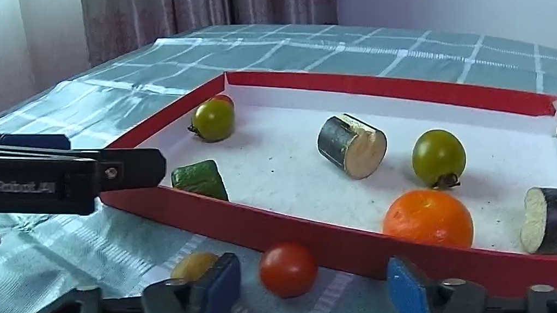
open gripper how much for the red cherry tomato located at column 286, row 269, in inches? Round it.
1 inch or so.

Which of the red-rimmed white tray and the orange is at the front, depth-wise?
It looks like the orange is nearer.

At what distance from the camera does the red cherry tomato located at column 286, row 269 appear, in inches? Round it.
About 7 inches from the camera.

